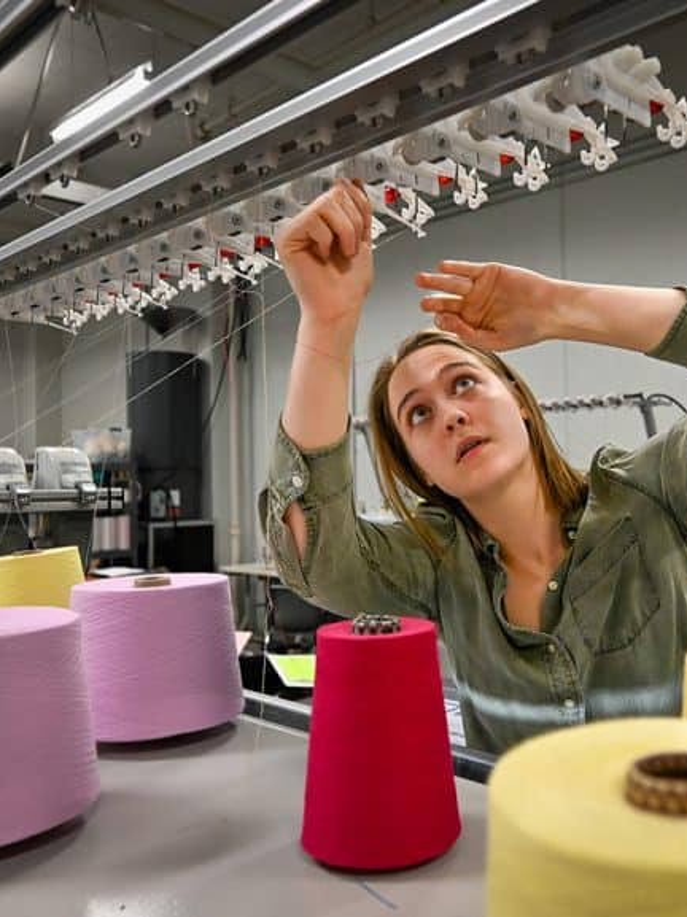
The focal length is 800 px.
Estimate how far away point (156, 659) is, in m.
1.00
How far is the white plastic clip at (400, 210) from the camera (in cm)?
118.0
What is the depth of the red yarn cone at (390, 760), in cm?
66.1
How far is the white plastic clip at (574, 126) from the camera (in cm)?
94.8
